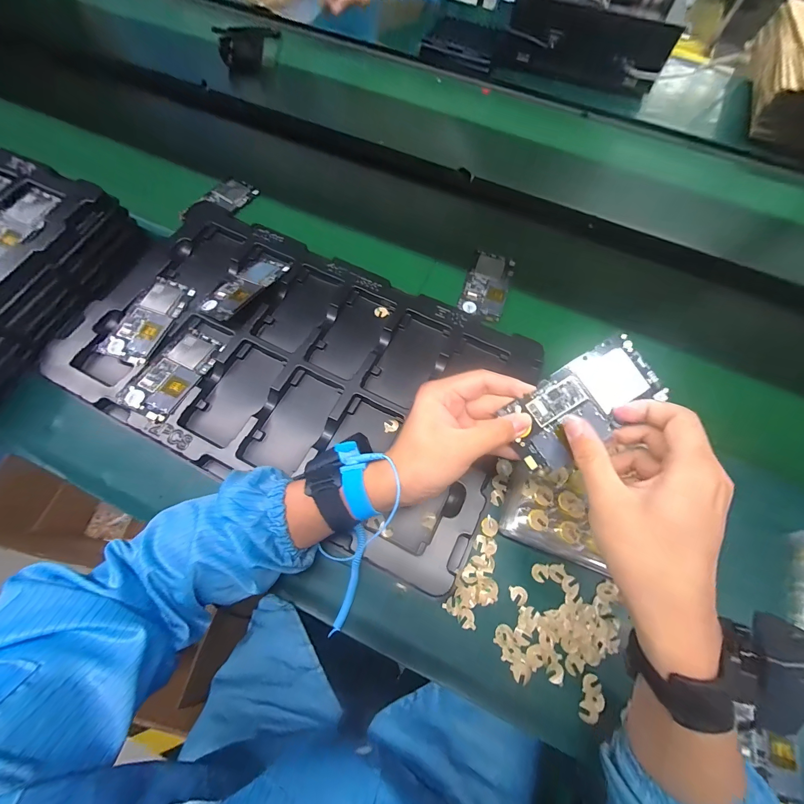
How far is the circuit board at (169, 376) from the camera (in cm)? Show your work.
Opposite edges: (213, 337), (137, 412)
Actual size ≈ 13.2 cm
Apparent size = √((213 - 137)² + (412 - 337)²) = 107 px
Focal length ≈ 340 px
Depth = focal length · actual size / apparent size = 340 · 13.2 / 107 = 41.9 cm
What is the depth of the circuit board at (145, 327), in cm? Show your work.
Opposite edges: (176, 282), (116, 359)
Actual size ≈ 12.8 cm
Apparent size = √((176 - 116)² + (359 - 282)²) = 98 px
Depth = focal length · actual size / apparent size = 340 · 12.8 / 98 = 44.4 cm
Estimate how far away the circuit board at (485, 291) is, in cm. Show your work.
Opposite edges: (496, 254), (475, 316)
Actual size ≈ 9.9 cm
Apparent size = √((496 - 475)² + (316 - 254)²) = 65 px
Depth = focal length · actual size / apparent size = 340 · 9.9 / 65 = 51.8 cm
